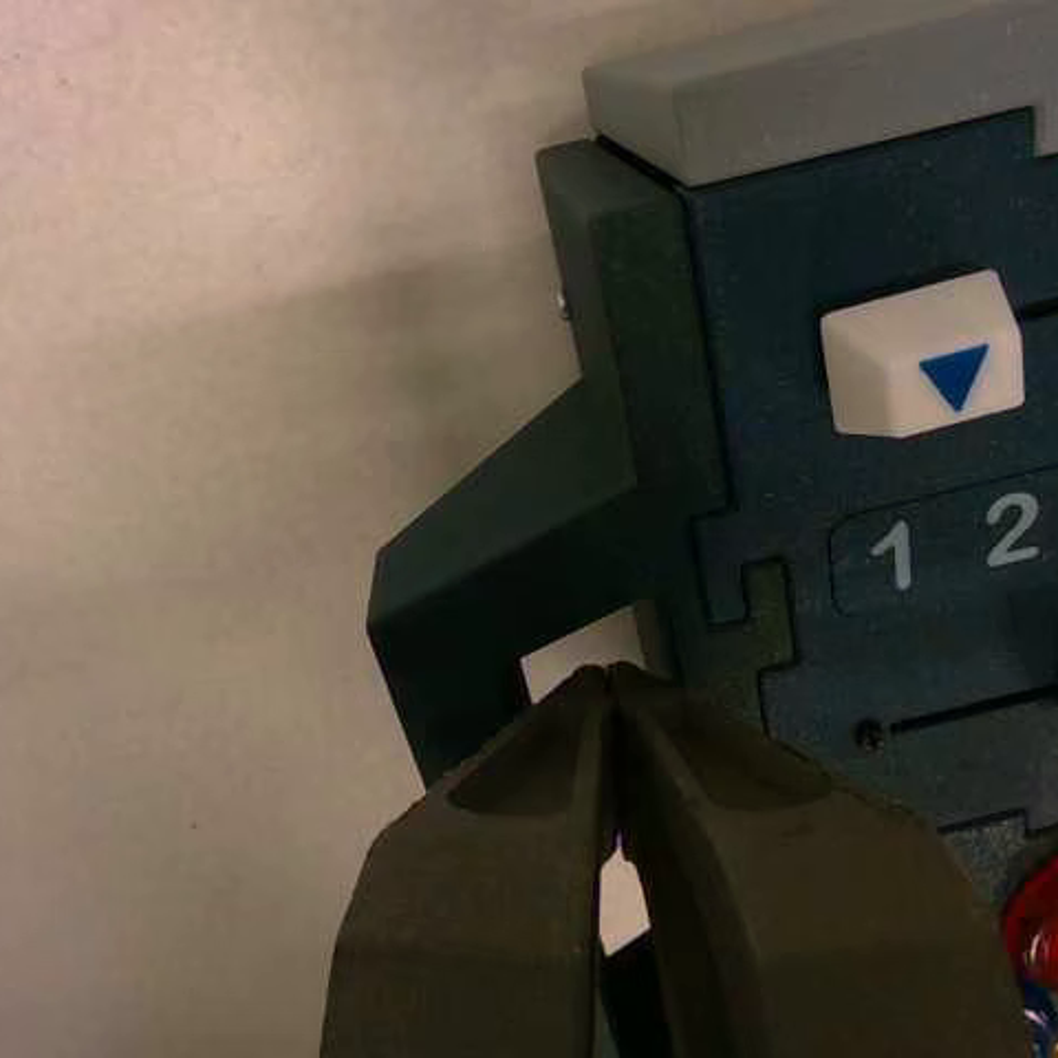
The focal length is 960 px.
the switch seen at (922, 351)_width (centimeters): 1.8
